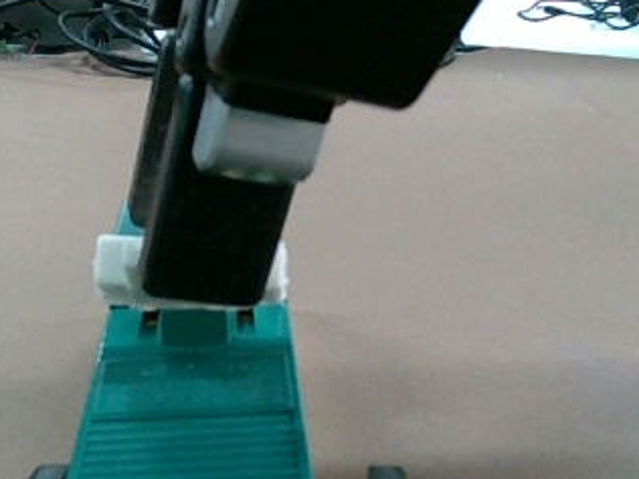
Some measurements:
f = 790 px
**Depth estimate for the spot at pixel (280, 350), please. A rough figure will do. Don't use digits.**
seventeen centimetres

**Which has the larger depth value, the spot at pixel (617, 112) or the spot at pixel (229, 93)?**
the spot at pixel (617, 112)

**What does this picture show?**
Black and grey gripper parts reach over a white piece on a ridged green object lying on a brown surface, with dark cables in the background.

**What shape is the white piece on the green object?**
It looks like a short horizontal bar with rounded corners.

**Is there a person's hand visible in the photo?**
No, there is no person's hand visible in the photo.

